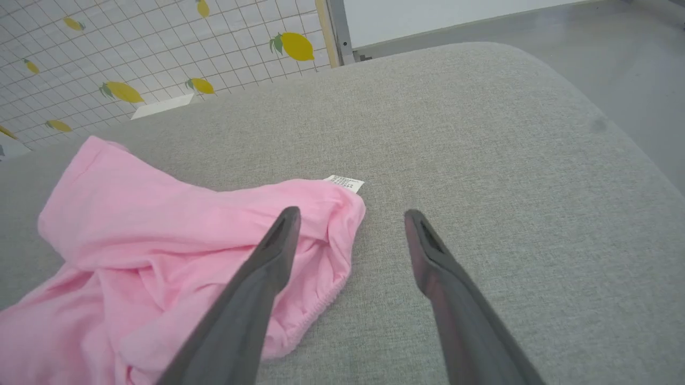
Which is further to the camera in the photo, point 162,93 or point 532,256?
point 162,93

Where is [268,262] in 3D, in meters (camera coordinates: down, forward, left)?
(0.021, 0.079, 0.022)

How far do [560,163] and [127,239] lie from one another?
322 mm

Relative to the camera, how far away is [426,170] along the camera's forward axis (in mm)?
220

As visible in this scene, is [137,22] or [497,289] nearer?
[497,289]

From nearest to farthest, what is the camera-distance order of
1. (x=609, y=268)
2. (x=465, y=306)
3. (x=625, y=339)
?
(x=465, y=306) < (x=625, y=339) < (x=609, y=268)

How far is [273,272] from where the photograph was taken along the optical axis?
0.259 ft

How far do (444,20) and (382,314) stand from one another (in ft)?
2.983

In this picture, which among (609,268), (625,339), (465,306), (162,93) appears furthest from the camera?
(162,93)

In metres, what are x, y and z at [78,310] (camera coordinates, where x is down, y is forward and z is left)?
(0.075, 0.158, 0.165)

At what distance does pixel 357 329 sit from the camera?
162mm

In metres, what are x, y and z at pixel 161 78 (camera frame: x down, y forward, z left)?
(-0.319, 0.740, 0.512)

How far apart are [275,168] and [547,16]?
1.074 meters

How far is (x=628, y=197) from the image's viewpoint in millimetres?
185

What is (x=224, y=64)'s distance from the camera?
71.8cm

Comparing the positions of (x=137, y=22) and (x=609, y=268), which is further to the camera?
(x=137, y=22)

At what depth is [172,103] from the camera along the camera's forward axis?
2.549 ft

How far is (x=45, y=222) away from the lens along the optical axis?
0.202 m

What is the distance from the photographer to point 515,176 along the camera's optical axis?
0.677 feet

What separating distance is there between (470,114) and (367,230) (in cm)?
15.5

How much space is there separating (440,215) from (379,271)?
0.062 m

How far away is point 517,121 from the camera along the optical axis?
0.786 feet

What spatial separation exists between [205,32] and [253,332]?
0.794 meters
